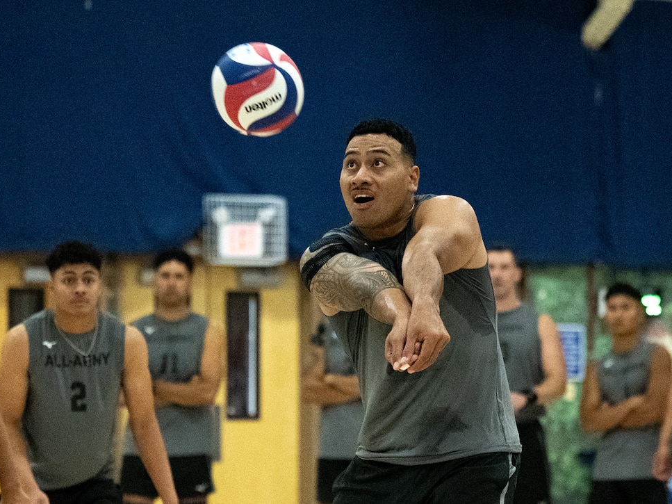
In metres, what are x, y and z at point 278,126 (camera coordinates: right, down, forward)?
(-0.30, -0.65, 9.48)

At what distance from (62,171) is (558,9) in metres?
5.29

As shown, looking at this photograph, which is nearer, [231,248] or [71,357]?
[71,357]

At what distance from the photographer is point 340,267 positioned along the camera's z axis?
5.37 metres

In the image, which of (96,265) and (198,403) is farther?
(198,403)

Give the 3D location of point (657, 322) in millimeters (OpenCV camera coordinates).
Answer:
(2932, 640, 16703)

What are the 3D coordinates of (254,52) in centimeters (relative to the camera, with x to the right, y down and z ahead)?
(-42, -104, 952)

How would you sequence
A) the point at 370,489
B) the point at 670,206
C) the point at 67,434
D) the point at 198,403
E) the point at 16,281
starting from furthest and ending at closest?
the point at 670,206 → the point at 16,281 → the point at 198,403 → the point at 67,434 → the point at 370,489

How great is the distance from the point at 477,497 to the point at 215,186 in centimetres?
893

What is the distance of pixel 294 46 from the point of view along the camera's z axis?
49.4 feet

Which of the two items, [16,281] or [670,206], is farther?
[670,206]

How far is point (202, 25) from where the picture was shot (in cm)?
1460

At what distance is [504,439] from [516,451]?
0.38 feet

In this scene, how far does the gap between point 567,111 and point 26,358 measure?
8956 millimetres

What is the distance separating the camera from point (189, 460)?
37.4 feet

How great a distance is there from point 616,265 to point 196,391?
6.19m

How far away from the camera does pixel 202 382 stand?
443 inches

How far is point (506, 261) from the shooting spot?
440 inches

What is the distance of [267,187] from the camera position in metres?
14.5

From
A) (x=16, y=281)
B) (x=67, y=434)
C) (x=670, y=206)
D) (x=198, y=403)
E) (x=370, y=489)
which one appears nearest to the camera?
(x=370, y=489)

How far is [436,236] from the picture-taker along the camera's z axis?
5.23m

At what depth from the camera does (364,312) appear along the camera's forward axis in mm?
5813

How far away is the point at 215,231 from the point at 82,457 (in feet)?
19.3
